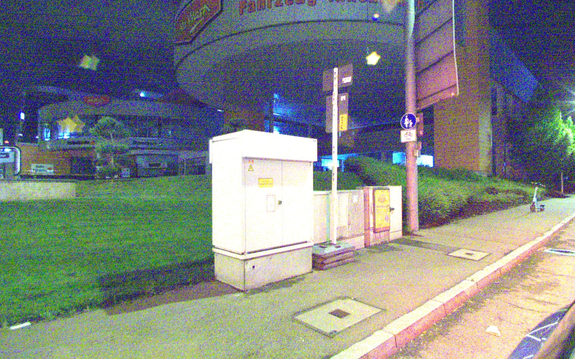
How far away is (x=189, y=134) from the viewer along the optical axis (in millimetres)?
62733

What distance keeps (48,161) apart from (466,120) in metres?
61.3

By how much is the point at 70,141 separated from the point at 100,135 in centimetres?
4313

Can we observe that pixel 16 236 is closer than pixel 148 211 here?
Yes

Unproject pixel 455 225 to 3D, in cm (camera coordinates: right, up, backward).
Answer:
(473, -126, -916)

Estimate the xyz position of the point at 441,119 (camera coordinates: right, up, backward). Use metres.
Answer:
(12.40, 4.65, -26.15)

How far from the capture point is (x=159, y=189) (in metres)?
10.3

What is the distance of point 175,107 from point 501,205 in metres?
45.8

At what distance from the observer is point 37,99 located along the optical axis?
172 ft

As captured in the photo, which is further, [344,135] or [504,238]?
[344,135]

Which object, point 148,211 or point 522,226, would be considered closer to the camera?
point 148,211

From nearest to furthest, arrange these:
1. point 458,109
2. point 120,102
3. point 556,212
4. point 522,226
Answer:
point 522,226, point 556,212, point 458,109, point 120,102

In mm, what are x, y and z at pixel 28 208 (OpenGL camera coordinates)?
(-4573, -492, -5550)

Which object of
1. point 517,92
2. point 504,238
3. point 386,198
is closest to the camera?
point 386,198

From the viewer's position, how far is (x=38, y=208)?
5653mm

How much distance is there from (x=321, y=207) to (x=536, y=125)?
32694 mm

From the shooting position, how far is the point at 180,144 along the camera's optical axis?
50.1m

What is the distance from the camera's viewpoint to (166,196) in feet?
29.1

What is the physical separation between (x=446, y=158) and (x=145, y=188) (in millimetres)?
23310

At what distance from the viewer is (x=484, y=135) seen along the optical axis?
2468 centimetres

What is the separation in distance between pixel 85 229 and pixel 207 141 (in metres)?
49.5

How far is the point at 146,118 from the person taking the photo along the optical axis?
157 feet

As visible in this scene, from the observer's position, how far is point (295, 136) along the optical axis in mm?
4405
